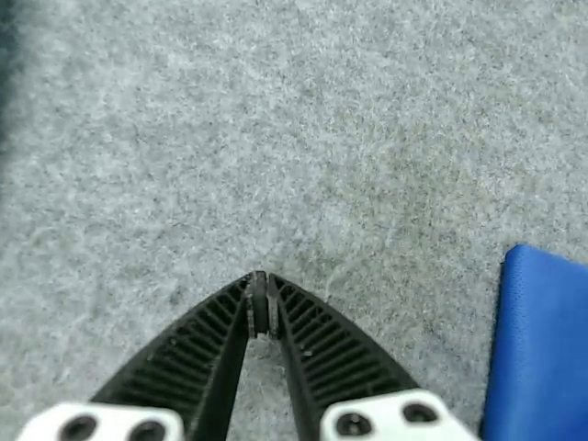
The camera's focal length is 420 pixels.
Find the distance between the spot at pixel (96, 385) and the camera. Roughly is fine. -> The camera is separated from the spot at pixel (96, 385) by 0.15 meters.
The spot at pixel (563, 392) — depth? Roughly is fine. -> The range from the camera to the spot at pixel (563, 392) is 0.16 meters.
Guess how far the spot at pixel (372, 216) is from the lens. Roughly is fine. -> Along the camera's viewing axis, the spot at pixel (372, 216) is 0.18 meters out.
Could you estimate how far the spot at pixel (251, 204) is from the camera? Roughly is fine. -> The spot at pixel (251, 204) lies at roughly 0.17 meters from the camera.
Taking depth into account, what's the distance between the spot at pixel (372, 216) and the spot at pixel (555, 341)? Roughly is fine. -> Measured in 3D, the distance from the spot at pixel (372, 216) to the spot at pixel (555, 341) is 0.09 meters.
